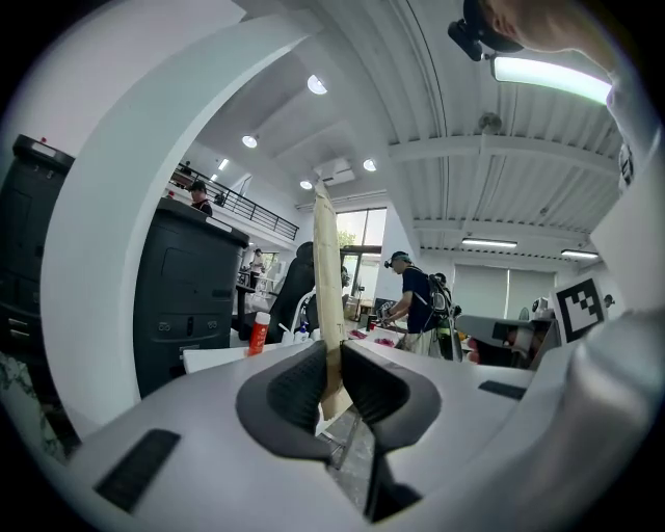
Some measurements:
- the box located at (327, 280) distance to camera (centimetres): 11
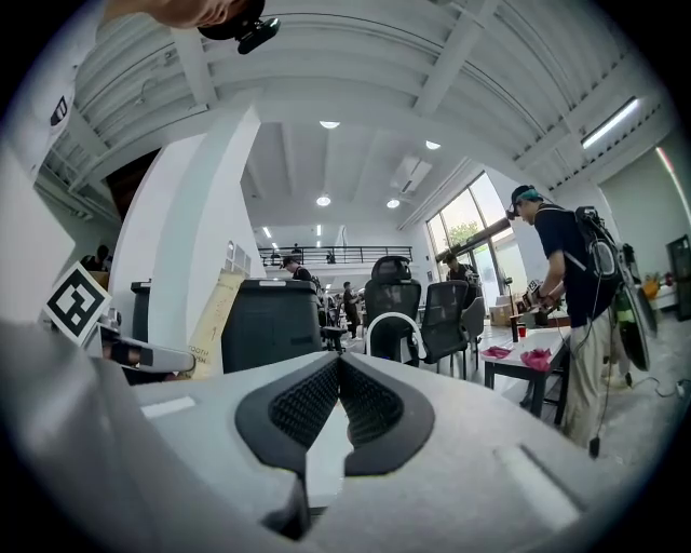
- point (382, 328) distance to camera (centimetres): 92
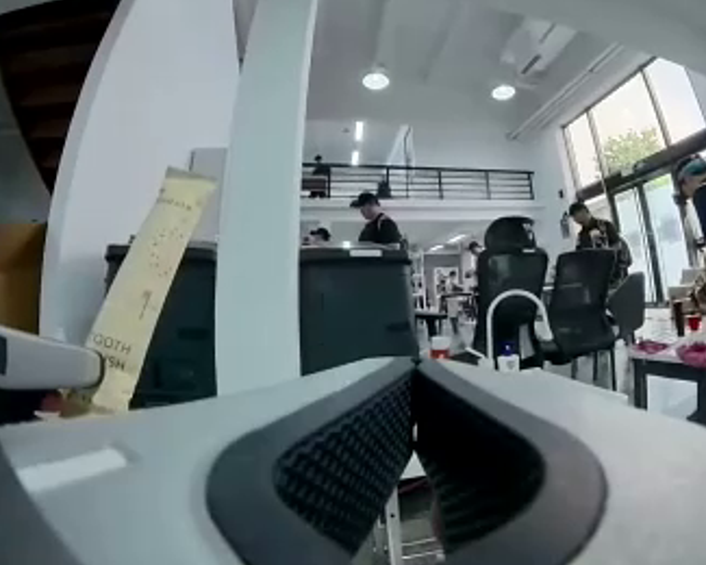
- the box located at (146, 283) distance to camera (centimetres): 23
